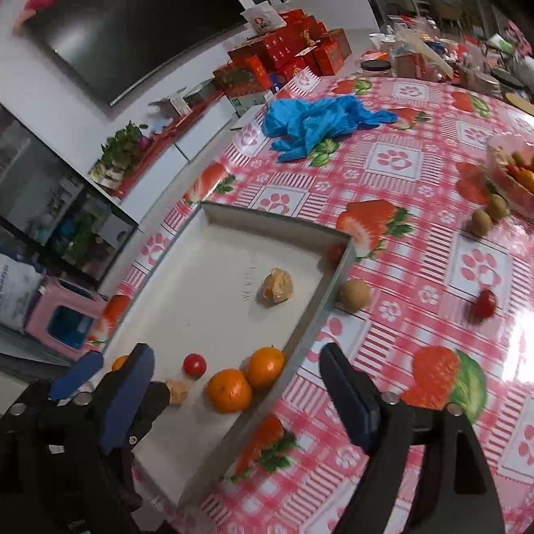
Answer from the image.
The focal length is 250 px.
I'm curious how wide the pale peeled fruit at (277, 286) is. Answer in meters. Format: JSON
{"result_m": 0.028}
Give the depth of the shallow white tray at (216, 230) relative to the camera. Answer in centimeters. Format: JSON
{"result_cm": 33.3}
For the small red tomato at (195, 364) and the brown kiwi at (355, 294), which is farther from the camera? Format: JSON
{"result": "small red tomato"}
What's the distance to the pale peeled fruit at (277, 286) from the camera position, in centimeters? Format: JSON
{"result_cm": 22.2}
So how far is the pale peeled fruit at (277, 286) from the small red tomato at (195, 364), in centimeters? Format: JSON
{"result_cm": 10.7}
